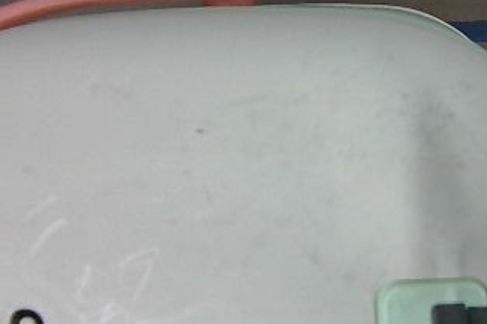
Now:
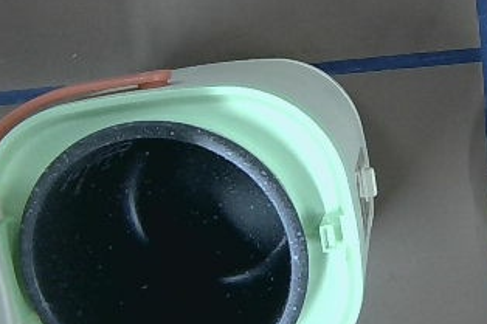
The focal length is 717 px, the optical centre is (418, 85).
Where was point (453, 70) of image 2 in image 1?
out of view
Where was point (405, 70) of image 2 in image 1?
out of view
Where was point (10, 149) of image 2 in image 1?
out of view
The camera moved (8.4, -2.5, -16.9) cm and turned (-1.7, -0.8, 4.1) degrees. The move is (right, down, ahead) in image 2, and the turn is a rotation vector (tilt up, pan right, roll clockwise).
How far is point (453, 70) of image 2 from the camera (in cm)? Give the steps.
Same point in image 1: out of view, so can't triangulate
Depth ≈ 50.6 cm
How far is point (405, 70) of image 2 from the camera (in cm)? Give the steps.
Same point in image 1: out of view, so can't triangulate
Depth ≈ 50.6 cm
